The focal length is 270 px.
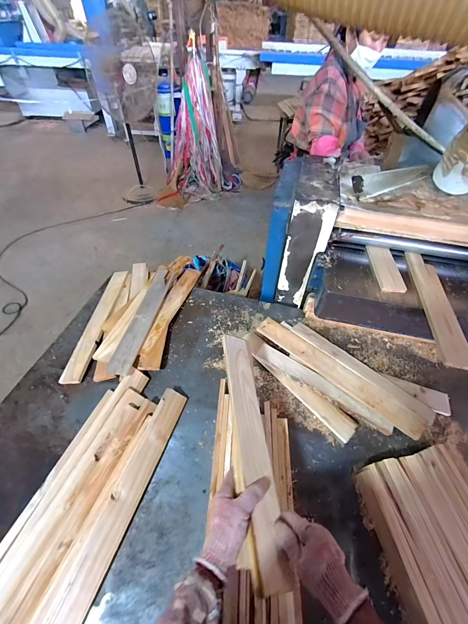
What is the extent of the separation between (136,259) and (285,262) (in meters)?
1.634

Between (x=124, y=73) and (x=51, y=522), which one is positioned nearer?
(x=51, y=522)

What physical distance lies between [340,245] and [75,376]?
3.132 feet

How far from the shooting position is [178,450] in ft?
2.401

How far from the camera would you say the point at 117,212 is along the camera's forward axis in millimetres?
2533

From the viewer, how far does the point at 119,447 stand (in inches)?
27.36

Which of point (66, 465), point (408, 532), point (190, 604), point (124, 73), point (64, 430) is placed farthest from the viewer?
point (124, 73)

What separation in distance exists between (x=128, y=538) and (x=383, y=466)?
0.619 m

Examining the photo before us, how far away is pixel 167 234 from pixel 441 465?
231.9 cm

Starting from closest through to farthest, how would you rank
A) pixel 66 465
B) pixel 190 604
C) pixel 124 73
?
pixel 190 604
pixel 66 465
pixel 124 73

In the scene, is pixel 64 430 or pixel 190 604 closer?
pixel 190 604

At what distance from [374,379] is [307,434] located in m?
0.281

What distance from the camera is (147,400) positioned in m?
0.790

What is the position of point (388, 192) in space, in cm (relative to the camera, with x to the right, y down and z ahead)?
(43.2, -33.4, 75.3)

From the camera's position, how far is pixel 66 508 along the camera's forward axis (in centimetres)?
60.9

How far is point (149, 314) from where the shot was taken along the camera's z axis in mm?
967

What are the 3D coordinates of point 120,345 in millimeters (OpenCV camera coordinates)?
(-362, 108, 862)

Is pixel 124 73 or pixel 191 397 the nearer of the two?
pixel 191 397

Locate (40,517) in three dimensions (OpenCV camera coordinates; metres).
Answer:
(-0.434, 0.460, 0.604)

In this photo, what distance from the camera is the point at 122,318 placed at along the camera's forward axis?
3.138ft

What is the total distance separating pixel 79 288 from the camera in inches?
77.55

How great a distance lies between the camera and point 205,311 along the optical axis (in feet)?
3.460

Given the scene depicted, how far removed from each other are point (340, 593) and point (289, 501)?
22.0 centimetres
